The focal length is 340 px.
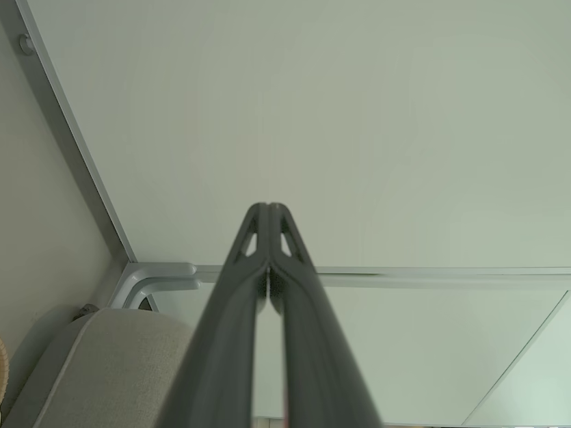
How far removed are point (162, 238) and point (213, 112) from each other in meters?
0.363

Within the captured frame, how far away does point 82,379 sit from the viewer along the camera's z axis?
0.535 meters

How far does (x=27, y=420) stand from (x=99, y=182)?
0.444 metres

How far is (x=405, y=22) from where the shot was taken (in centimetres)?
48.1

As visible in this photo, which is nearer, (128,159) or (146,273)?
(128,159)

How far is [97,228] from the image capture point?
0.811 m

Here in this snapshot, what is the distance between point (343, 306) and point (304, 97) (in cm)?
55.4

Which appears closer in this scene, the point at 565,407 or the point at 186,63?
the point at 186,63

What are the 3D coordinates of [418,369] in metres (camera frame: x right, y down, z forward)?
(0.404, 0.469, 1.062)

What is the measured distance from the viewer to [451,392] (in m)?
1.143

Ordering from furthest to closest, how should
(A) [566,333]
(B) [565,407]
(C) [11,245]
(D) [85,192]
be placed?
(B) [565,407], (A) [566,333], (D) [85,192], (C) [11,245]

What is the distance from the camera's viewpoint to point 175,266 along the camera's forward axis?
2.816 feet

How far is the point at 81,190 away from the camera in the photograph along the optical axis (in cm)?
74.1

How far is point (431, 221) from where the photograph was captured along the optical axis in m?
0.718

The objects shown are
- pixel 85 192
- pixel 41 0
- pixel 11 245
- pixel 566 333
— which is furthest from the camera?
pixel 566 333

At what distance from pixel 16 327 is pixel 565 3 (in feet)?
3.321

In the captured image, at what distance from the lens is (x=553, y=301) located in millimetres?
835

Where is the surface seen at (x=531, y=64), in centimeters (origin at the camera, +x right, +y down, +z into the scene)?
(37.4, -22.7, 51.0)

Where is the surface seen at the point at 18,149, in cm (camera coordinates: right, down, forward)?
(-48.4, -11.7, 55.5)

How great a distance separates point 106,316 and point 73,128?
379mm

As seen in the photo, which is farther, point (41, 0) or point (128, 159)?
point (128, 159)

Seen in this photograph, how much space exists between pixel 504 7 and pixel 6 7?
0.800 meters

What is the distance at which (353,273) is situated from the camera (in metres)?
0.828
